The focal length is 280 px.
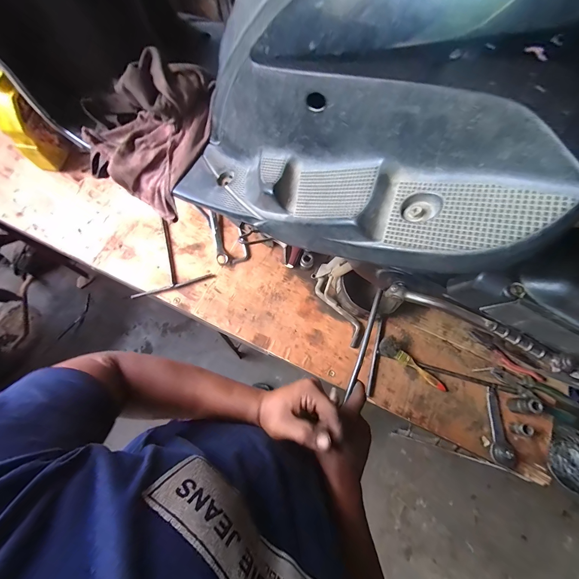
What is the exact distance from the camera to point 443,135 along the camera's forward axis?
0.207 metres

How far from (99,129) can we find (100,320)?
3.574 ft

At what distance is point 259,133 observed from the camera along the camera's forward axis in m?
0.327

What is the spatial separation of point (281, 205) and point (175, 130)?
27.5 centimetres

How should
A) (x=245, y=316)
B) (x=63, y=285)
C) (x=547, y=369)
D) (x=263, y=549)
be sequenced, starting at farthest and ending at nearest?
(x=63, y=285), (x=245, y=316), (x=547, y=369), (x=263, y=549)

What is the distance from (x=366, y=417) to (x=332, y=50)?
1.258 meters

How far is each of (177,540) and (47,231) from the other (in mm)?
751

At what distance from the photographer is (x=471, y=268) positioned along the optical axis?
0.216m

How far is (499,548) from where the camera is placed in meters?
1.107

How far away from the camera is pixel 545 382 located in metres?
0.588

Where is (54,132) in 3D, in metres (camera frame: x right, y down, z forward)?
(-0.553, -0.368, 0.661)

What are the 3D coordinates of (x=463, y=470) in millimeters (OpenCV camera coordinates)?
(719, 745, 1160)

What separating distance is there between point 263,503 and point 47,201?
32.65 inches

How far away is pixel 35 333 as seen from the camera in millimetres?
1234

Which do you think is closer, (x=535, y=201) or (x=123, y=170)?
(x=535, y=201)

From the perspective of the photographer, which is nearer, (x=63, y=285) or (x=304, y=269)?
(x=304, y=269)

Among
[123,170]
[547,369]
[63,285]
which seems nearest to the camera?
[547,369]

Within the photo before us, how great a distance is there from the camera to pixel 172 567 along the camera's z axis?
16.2 cm

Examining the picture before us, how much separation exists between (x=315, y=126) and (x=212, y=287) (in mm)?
459

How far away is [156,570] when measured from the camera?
0.158 metres

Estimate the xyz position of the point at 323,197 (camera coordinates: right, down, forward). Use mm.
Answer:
(35, -93, 285)

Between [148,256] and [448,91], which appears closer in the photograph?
[448,91]

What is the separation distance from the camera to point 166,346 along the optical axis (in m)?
1.273
